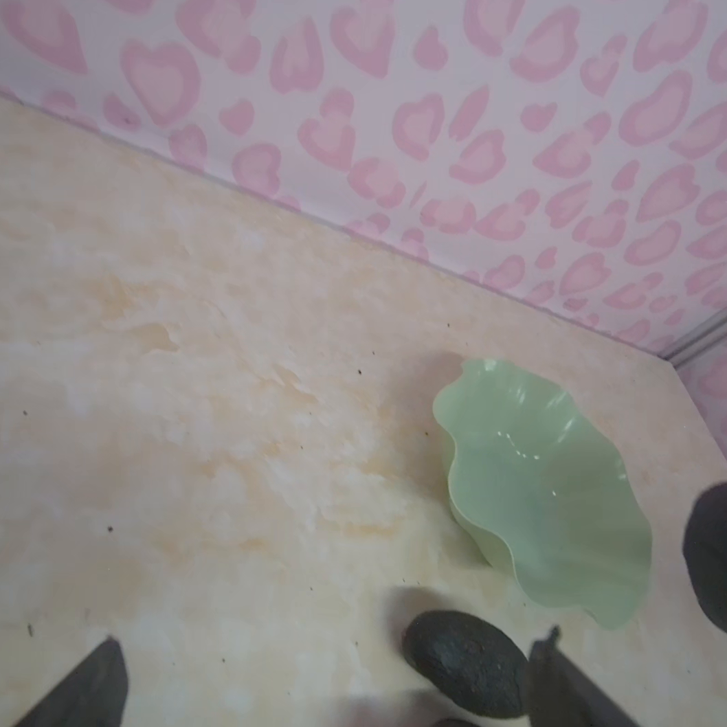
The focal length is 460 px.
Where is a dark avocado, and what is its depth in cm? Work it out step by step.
Location: (460, 651)
Edges: (444, 694), (500, 630)
Span in the image = √((500 - 444)² + (694 - 630)²) = 85 px
Actual span ≈ 5.2 cm
Depth = focal length · actual span / span in the image = 460 · 5.2 / 85 = 28.1 cm
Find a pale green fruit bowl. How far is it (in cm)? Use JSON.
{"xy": [542, 499], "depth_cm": 46.0}
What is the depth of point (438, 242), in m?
0.625
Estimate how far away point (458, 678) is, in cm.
29.0
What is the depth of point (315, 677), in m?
0.289
